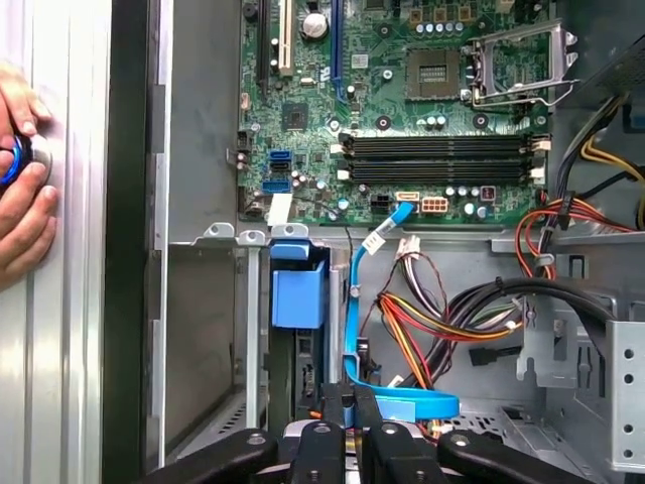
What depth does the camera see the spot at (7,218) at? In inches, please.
Approximately 13.7 in.
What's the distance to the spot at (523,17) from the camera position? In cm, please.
I'd estimate 30.8 cm.
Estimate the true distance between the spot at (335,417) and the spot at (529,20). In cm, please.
It comes to 33.3 cm.
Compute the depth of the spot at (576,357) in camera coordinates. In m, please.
It's 0.260 m away.
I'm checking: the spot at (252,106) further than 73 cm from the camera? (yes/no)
No.
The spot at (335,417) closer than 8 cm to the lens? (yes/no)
No.
